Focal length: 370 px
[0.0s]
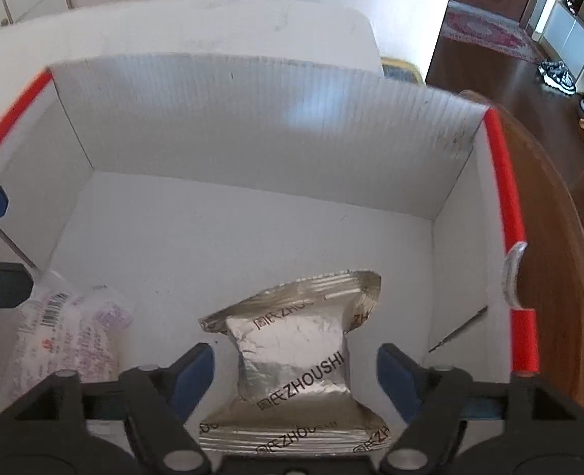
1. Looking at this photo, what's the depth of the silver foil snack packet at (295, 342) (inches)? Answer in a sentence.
From the lens, the silver foil snack packet at (295, 342) is about 6.7 inches away.
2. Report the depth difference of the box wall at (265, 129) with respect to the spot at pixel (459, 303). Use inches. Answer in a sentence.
The box wall at (265, 129) sits deeper in the scene than the spot at pixel (459, 303), by 1.8 inches.
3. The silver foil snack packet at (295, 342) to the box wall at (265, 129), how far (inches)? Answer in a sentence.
The box wall at (265, 129) lies at a distance from the silver foil snack packet at (295, 342) of about 5.1 inches.
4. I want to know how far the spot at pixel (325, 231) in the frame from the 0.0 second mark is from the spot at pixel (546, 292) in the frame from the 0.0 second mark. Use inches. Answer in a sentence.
Between the spot at pixel (325, 231) in the frame from the 0.0 second mark and the spot at pixel (546, 292) in the frame from the 0.0 second mark, the distance is 6.7 inches.
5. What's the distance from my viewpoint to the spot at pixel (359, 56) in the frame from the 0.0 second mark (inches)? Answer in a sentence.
The distance from the camera to the spot at pixel (359, 56) in the frame from the 0.0 second mark is 15.2 inches.
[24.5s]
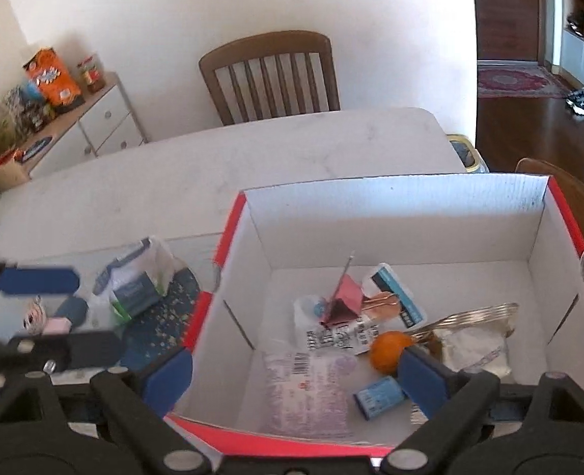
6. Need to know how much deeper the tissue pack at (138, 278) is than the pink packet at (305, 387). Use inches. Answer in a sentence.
The extra depth of the tissue pack at (138, 278) over the pink packet at (305, 387) is 5.5 inches.
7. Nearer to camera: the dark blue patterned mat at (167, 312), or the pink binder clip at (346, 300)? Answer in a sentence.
In this photo, of the dark blue patterned mat at (167, 312) and the pink binder clip at (346, 300), the one closer to the camera is the pink binder clip.
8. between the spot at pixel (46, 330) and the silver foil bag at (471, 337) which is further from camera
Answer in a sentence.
In terms of distance to the camera, between the spot at pixel (46, 330) and the silver foil bag at (471, 337) the larger belongs to the spot at pixel (46, 330).
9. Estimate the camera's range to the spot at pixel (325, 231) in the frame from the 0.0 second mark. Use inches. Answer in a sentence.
The camera depth at the spot at pixel (325, 231) in the frame from the 0.0 second mark is 10.1 inches.
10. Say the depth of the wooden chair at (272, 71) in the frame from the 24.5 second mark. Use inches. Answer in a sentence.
The wooden chair at (272, 71) in the frame from the 24.5 second mark appears at a camera distance of 47.2 inches.
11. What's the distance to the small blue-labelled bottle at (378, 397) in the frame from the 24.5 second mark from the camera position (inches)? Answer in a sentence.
From where the picture was taken, the small blue-labelled bottle at (378, 397) in the frame from the 24.5 second mark is about 10.2 inches away.
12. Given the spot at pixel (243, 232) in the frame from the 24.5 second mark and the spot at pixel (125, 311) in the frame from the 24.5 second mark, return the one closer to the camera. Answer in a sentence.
Weighing the spot at pixel (243, 232) in the frame from the 24.5 second mark against the spot at pixel (125, 311) in the frame from the 24.5 second mark for camera distance, the nearer is the spot at pixel (243, 232) in the frame from the 24.5 second mark.
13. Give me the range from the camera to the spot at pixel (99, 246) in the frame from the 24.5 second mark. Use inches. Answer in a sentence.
The spot at pixel (99, 246) in the frame from the 24.5 second mark has a depth from the camera of 20.8 inches.
